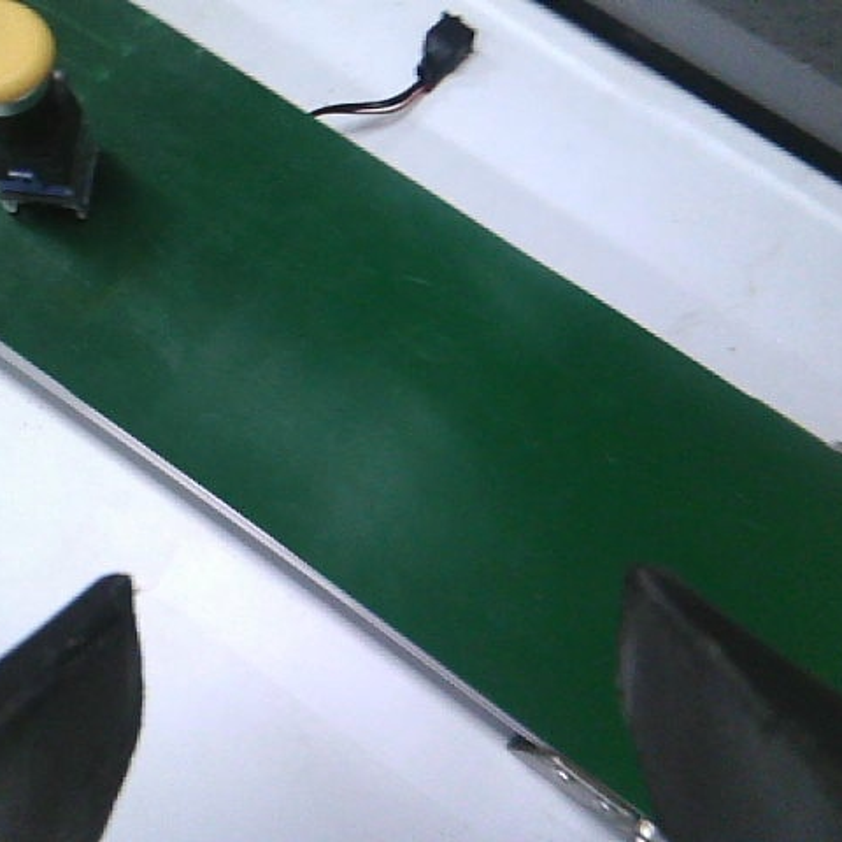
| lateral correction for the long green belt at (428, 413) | right |
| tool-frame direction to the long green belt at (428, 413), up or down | down |
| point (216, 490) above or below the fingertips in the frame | above |
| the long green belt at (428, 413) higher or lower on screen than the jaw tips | higher |
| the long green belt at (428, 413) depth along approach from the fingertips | 0.191 m |
